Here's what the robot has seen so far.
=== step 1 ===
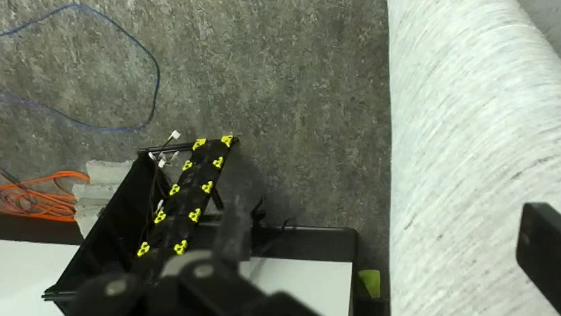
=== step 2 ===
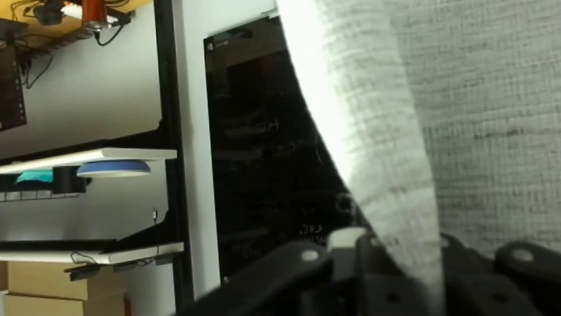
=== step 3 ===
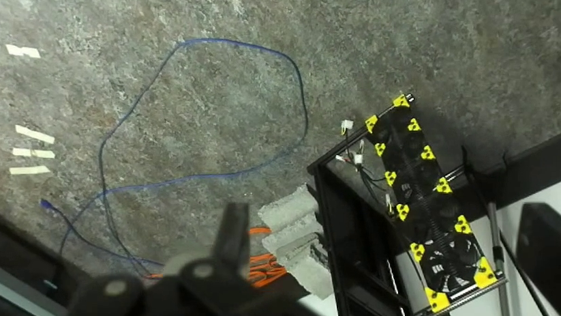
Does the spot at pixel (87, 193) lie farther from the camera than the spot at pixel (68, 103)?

yes

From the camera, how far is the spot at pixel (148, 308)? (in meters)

0.11

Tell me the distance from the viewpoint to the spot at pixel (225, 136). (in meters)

1.51

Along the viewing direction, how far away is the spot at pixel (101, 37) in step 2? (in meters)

2.35

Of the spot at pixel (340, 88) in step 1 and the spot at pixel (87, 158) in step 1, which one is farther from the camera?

spot at pixel (87, 158) in step 1

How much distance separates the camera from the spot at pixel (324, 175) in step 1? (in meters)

1.74

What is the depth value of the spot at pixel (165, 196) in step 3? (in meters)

1.65

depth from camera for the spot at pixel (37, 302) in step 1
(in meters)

1.79

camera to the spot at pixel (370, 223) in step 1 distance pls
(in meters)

1.83

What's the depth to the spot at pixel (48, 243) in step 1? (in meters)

2.02

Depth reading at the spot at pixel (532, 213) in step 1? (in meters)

0.15

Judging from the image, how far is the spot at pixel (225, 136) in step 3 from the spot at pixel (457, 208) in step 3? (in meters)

0.72

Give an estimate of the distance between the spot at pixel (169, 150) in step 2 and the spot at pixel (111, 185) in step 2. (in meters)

0.40

